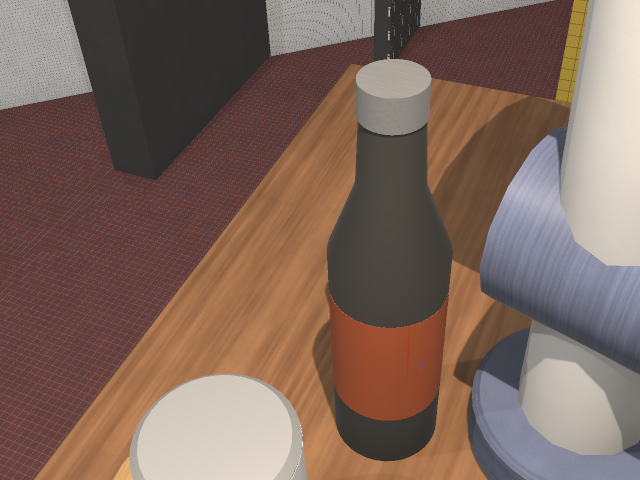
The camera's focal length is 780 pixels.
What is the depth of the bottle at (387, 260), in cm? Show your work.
Physical size ≈ 5.7 cm
Opposite edges: (327, 260), (451, 260)
Apparent size = 451 - 327 = 124 px
Depth = focal length × physical size / apparent size = 780 × 5.7 / 124 = 35.9 cm
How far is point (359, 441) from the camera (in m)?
0.440
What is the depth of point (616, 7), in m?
0.250
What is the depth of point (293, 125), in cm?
232.6
